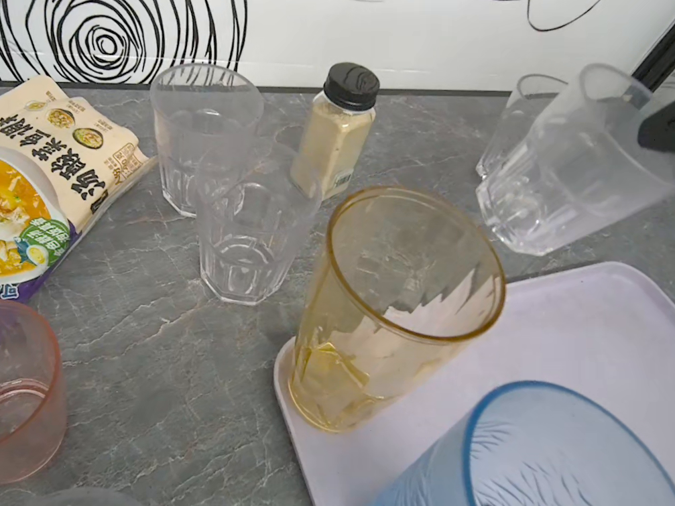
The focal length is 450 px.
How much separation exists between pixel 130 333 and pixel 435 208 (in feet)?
0.692

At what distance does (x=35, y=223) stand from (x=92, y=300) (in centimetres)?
6.9

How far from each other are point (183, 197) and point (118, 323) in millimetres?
108

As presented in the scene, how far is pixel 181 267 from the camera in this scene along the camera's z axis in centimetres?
33.7

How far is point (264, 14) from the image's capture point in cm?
49.8

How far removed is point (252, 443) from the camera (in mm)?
276

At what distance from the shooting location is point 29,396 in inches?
9.63

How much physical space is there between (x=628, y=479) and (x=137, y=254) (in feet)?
1.022

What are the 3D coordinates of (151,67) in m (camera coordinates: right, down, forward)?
(-0.210, -0.194, 0.484)

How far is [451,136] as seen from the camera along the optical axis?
0.557m

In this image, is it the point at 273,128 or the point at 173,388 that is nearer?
the point at 173,388

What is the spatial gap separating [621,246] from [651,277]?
3.7cm

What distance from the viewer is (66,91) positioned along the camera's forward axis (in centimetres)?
41.1

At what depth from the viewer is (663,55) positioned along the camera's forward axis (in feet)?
2.437

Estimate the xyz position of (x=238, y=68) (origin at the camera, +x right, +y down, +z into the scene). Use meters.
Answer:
(-0.120, -0.203, 0.528)

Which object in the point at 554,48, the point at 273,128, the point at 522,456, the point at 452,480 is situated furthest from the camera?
the point at 554,48

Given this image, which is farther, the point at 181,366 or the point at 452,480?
the point at 181,366

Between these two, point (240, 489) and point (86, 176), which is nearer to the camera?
point (240, 489)

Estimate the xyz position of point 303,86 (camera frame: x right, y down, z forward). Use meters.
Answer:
(-0.047, -0.192, 0.568)

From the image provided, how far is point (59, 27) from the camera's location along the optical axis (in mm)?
424

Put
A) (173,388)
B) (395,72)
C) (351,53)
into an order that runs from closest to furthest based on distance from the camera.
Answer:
(173,388) → (351,53) → (395,72)

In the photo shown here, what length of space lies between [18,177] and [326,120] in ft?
0.792

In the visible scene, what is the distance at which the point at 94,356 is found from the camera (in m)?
0.274
